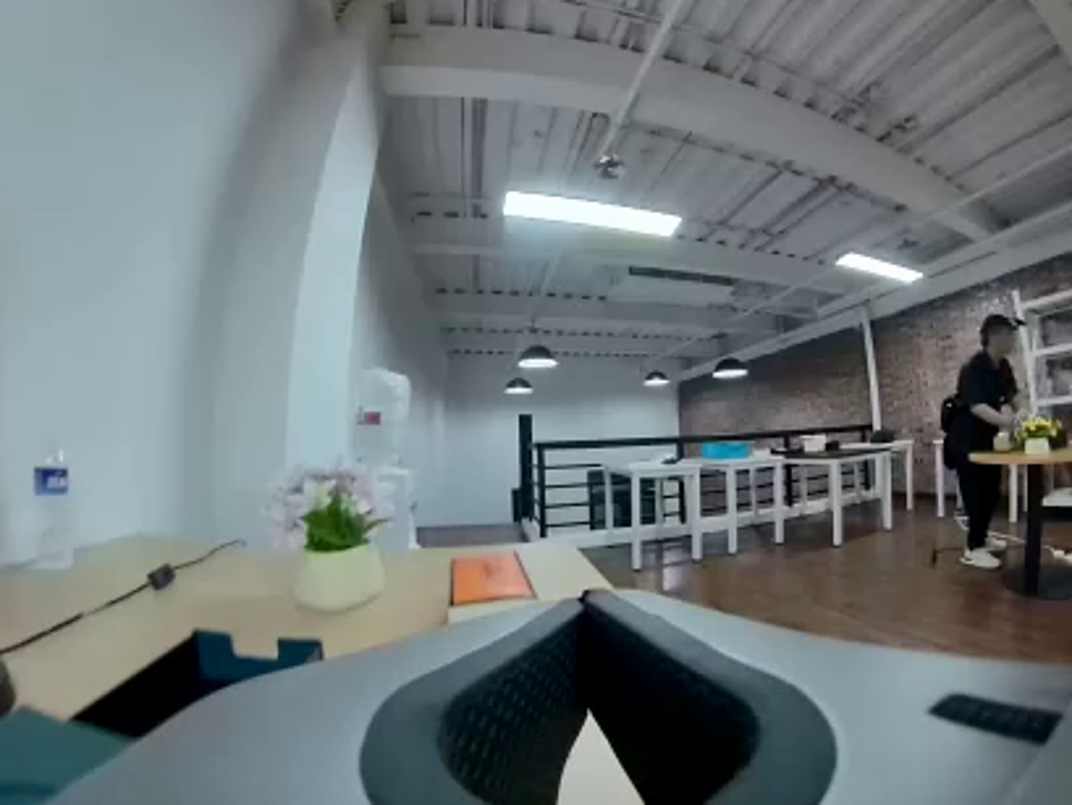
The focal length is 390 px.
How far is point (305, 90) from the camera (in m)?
1.019
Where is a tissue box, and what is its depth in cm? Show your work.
Pixel: (488, 578)
Opposite edges: (452, 582), (528, 574)
Span in pixels = √((528 − 452)² + (582 − 574)²) = 76 px
True span ≈ 7.9 cm
Depth = focal length × true span / span in pixels = 390 × 7.9 / 76 = 40.5 cm
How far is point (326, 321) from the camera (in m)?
1.199
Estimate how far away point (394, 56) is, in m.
1.305
